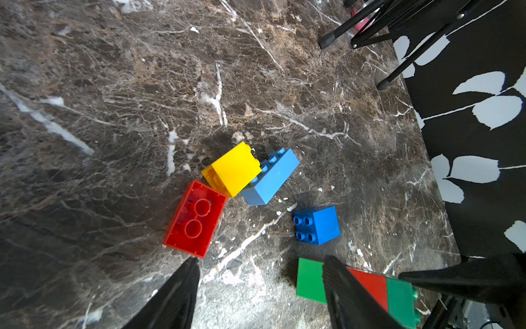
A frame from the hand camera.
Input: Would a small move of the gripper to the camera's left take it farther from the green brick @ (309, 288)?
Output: yes
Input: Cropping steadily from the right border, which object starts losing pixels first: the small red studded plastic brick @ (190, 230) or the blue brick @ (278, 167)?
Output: the blue brick
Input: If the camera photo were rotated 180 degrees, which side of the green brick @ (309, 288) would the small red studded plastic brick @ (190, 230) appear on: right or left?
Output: right
